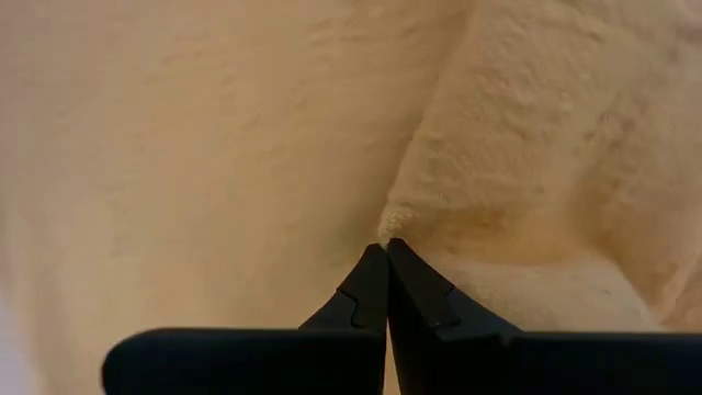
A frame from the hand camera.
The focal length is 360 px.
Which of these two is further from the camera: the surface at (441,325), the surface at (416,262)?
surface at (416,262)
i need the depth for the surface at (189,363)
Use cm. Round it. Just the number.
3
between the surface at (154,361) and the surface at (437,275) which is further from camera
surface at (437,275)
